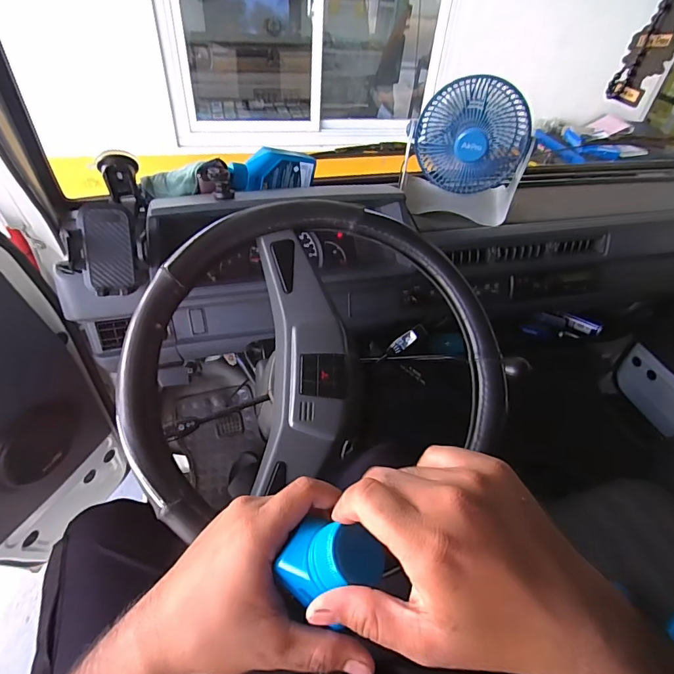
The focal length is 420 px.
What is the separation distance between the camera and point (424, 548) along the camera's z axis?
0.629 ft

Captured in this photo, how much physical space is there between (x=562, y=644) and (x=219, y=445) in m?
1.04

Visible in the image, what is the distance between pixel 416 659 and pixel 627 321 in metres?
1.15

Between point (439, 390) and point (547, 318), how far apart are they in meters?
0.48

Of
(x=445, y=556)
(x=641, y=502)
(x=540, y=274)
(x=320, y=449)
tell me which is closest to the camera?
(x=445, y=556)

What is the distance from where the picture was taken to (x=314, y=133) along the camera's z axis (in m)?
2.63

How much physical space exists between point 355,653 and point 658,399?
1477 millimetres

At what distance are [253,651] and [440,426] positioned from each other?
613mm

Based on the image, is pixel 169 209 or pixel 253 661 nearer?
pixel 253 661

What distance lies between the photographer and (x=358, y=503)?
0.699 ft

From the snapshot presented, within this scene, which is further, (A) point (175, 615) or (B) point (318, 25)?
(B) point (318, 25)

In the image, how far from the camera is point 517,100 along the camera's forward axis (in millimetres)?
653

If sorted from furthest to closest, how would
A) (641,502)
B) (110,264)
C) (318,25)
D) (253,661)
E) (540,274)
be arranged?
(318,25), (540,274), (641,502), (110,264), (253,661)

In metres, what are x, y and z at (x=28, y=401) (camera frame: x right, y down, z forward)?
(-0.554, 0.116, 0.757)

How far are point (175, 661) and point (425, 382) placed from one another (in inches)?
25.28

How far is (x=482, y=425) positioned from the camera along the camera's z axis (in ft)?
1.47

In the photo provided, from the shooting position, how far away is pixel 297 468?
1.384 ft

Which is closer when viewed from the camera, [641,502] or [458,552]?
[458,552]

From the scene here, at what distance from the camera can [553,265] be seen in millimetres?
740

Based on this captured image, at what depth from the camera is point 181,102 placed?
7.979ft

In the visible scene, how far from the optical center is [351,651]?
0.787 ft

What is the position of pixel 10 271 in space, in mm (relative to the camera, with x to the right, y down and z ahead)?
(-529, -106, 682)

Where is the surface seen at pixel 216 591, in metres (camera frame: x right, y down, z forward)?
(-0.068, 0.143, 0.236)
